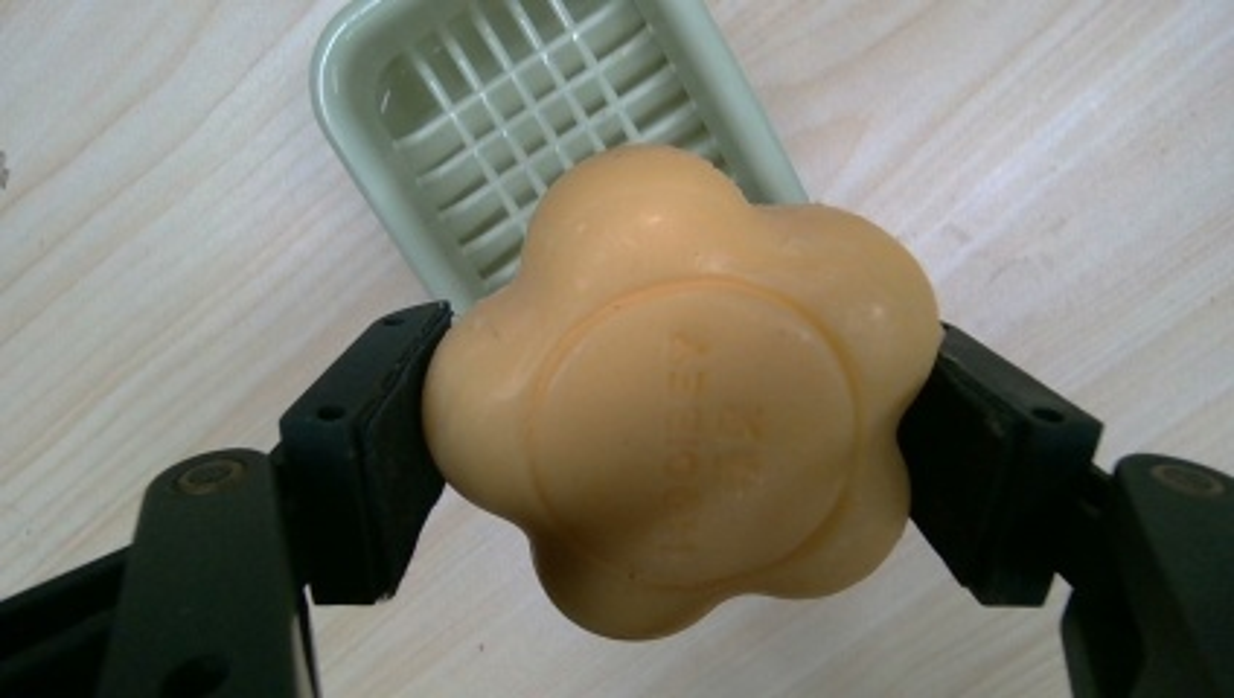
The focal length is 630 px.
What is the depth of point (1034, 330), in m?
0.183
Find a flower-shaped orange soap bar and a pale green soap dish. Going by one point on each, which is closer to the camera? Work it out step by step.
Flower-shaped orange soap bar: at (670, 391), depth ≈ 7.4 cm
Pale green soap dish: at (472, 94), depth ≈ 15.4 cm
Compare the depths: 7.4 < 15.4
Closer to the camera: flower-shaped orange soap bar
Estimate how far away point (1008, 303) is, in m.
0.181
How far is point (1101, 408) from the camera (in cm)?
18.8
